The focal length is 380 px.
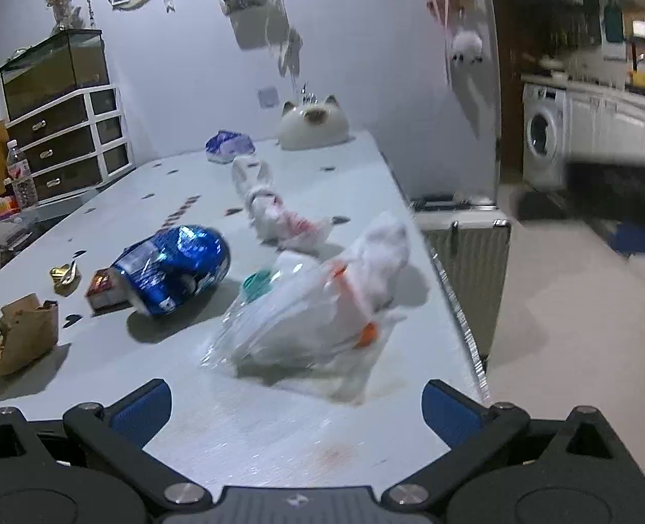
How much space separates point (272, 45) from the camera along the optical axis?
3.121 feet

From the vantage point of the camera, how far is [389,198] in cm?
52.9

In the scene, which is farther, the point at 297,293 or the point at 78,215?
the point at 78,215

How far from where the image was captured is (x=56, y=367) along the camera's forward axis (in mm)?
269

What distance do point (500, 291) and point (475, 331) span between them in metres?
0.155

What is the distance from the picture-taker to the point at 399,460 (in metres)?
0.179

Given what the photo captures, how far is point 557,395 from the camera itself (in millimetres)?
1027

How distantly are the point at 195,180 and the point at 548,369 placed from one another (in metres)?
1.250

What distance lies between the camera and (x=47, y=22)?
33.20 inches

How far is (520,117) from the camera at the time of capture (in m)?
2.815

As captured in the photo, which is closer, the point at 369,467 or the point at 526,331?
the point at 369,467

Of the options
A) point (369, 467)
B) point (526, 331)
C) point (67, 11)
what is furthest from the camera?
point (526, 331)

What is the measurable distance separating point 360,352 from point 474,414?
16.3cm

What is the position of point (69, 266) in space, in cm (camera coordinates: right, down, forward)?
(-32.0, -0.1, 40.7)

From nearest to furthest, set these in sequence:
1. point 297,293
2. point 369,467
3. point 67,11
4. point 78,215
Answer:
point 369,467, point 297,293, point 78,215, point 67,11

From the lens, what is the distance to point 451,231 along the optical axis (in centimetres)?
94.7

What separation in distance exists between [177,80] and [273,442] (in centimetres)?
111.2

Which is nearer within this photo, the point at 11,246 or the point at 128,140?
the point at 11,246

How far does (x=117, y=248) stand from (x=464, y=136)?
97.6 cm

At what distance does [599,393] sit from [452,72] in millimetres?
1130

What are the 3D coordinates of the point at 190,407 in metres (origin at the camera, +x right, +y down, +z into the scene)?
(-0.087, 0.095, 0.227)

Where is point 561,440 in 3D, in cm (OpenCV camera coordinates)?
(5.8, 4.0, 7.0)

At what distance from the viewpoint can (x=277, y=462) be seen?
0.185 metres
